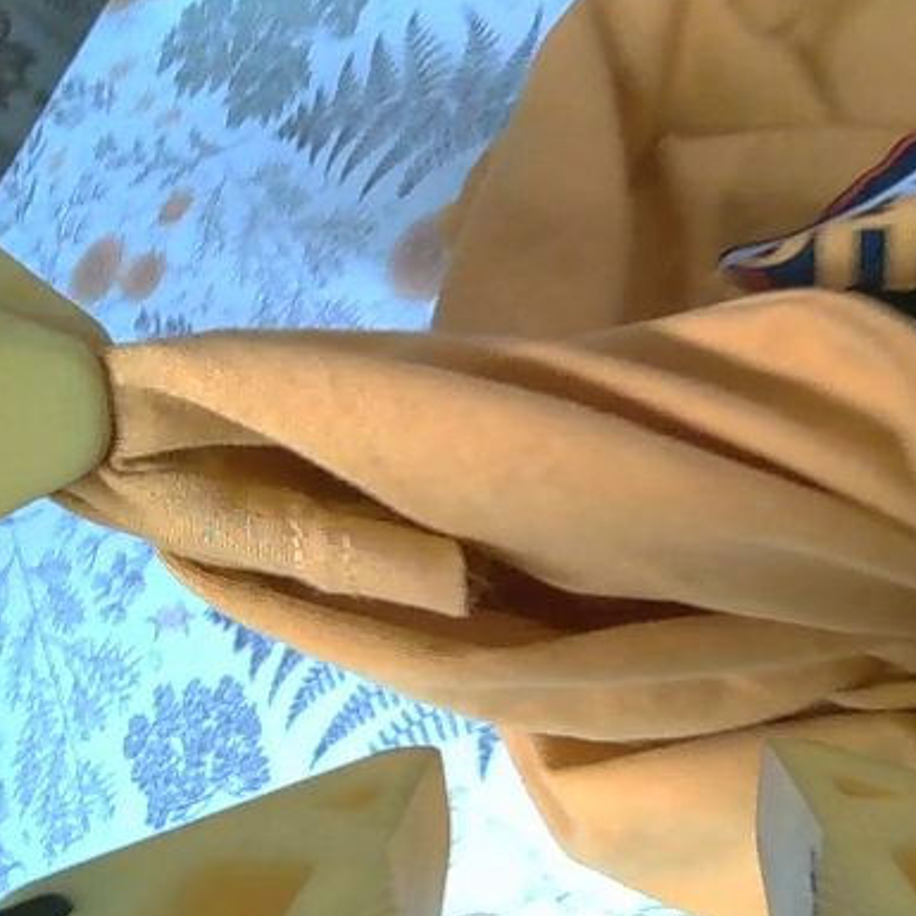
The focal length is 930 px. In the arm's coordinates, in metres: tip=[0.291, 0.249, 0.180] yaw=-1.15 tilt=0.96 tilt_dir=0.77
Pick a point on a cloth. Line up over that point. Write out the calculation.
Cloth: pixel (657, 517)
Going straight down, the gripper lands at: (891, 830)
Error right in the picture ≈ 0.005 m, after correcting for the viewing angle (in raw pixels, the point is left of the landing spot)
Error up in the picture ≈ 0.031 m
Picture right, in the arm's axes = (cos(yaw), sin(yaw)) = (cos(-1.15), sin(-1.15)) = (0.408, -0.913)
Picture up, in the arm's axes = (-sin(yaw), cos(yaw)) = (0.913, 0.408)
Move = error right * picture right + error up * picture up = 0.005 * (0.408, -0.913) + 0.031 * (0.913, 0.408) = (0.030, 0.008) m
Goal = tip + move = (0.291, 0.249) + (0.030, 0.008) = (0.321, 0.257) m
Length of the move = sqrt(0.030^2 + 0.008^2) = 0.031 m
Already lined up (within 0.02 m)? 0.031 >= 0.02, so no
